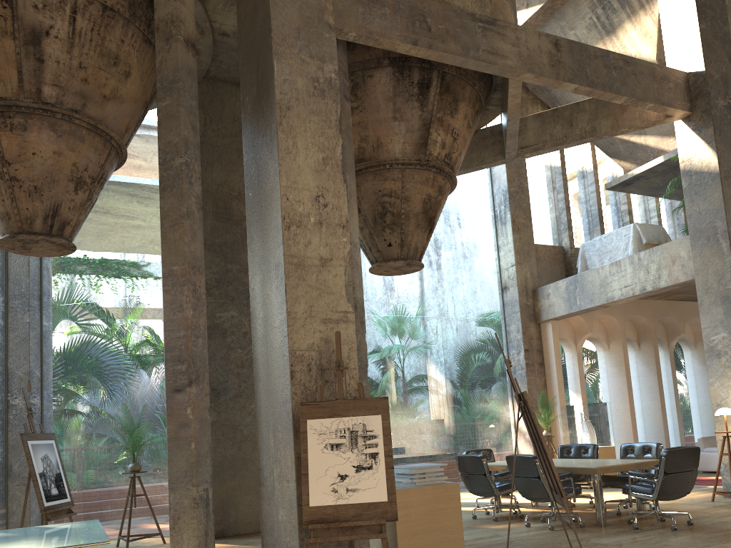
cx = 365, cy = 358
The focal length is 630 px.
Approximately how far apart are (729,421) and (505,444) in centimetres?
4295

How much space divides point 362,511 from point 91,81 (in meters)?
5.54

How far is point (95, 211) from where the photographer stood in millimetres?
44301

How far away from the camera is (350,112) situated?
302 inches

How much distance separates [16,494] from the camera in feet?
29.7

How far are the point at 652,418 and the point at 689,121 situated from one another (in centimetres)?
698

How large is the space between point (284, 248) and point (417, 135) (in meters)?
4.04

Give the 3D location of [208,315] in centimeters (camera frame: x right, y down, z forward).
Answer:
(-212, -58, 850)

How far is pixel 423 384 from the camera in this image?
52.8 m

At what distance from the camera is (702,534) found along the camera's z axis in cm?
644

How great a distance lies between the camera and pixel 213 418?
28.4ft

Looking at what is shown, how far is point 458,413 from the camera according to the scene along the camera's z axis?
55.0m

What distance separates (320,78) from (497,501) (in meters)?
5.82

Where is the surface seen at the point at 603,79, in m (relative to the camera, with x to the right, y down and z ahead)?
(3.28, -3.84, 8.63)

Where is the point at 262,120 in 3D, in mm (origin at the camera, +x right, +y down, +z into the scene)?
(-955, -2210, 5810)

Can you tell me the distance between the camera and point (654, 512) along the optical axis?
7.10m

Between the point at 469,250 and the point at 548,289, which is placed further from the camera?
the point at 469,250

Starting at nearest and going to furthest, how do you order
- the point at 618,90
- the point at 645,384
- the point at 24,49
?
the point at 24,49 → the point at 618,90 → the point at 645,384

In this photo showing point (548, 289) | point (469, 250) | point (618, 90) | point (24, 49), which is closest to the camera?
point (24, 49)

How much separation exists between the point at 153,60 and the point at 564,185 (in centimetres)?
942

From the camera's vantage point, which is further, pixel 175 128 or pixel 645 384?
pixel 645 384

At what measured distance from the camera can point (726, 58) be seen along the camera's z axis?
9.47 m

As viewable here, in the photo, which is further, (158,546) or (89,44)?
(158,546)
